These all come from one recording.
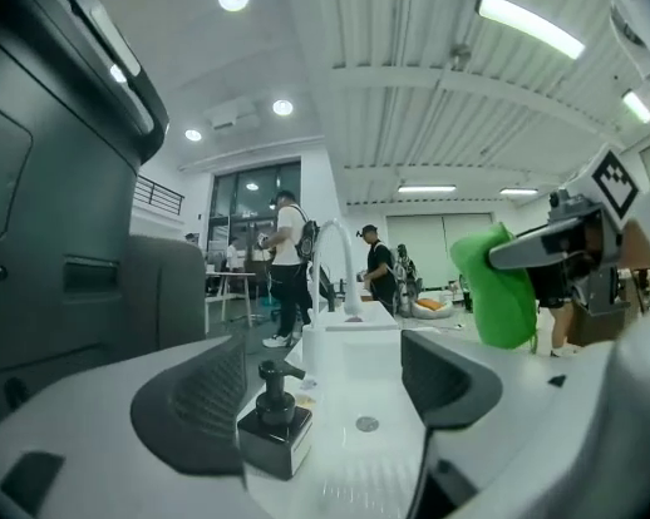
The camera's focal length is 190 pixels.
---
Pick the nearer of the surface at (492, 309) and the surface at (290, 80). It's the surface at (492, 309).
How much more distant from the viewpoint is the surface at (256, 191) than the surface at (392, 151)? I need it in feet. Depth difference is 8.8 feet.
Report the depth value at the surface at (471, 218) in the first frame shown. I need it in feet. 15.4 feet from the camera.
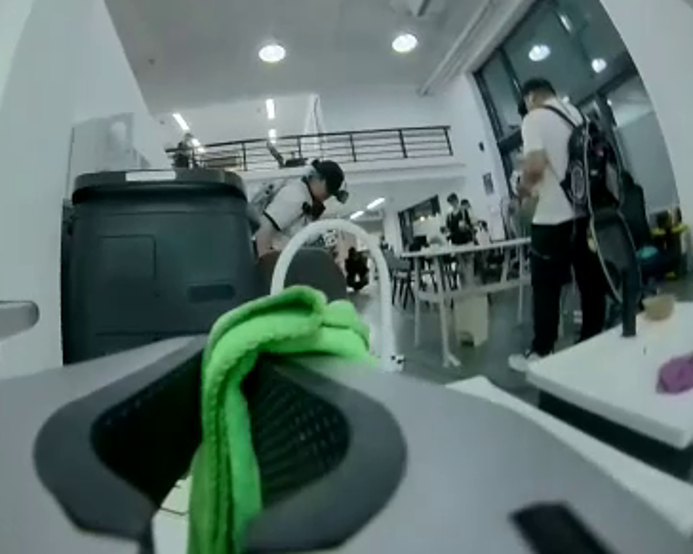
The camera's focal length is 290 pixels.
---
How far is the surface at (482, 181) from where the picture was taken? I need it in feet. Around 18.7 feet.
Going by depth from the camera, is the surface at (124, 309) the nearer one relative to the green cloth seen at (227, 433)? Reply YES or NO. NO
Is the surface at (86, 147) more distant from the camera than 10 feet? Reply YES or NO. NO
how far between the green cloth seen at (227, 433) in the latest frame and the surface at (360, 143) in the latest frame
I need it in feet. Estimated: 20.6 feet.
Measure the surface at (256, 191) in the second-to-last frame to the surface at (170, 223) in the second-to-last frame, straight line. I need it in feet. The distance is about 9.5 feet.
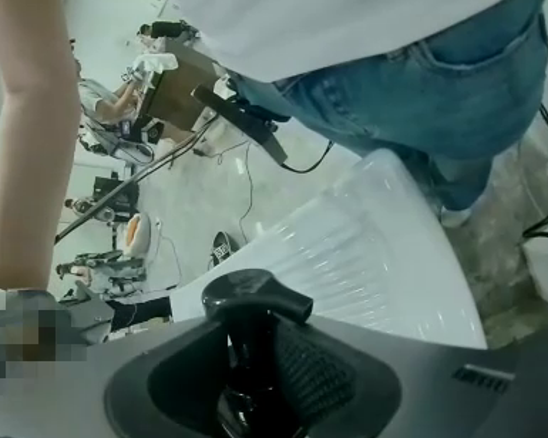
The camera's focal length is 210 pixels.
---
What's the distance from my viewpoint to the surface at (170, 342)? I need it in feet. Roughly 0.2 feet from the viewpoint.
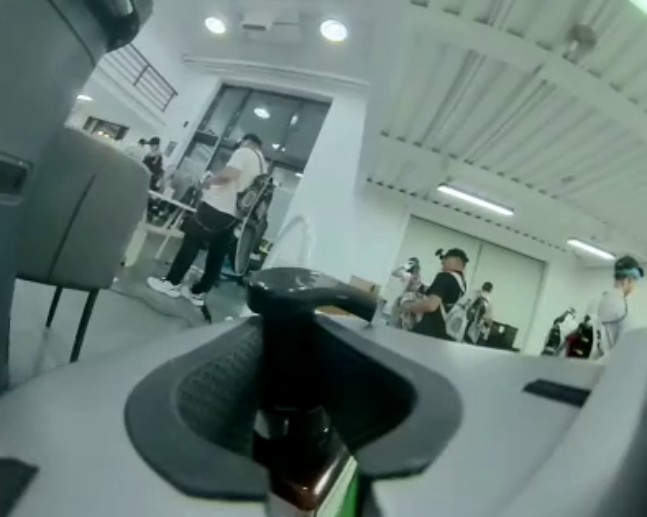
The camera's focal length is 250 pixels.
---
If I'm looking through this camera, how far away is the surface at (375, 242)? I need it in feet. Roughly 15.8 feet.
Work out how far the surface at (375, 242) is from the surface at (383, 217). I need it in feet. Straight line: 1.7 feet.
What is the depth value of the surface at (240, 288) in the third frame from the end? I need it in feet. 2.4 feet or so.
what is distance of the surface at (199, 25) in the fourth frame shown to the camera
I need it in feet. That's 11.6 feet.
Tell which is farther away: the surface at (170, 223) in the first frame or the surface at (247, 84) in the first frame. That's the surface at (170, 223) in the first frame.
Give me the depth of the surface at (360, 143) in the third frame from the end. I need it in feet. That's 18.7 feet.
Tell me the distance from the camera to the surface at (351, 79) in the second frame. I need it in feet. Maybe 18.0 feet.
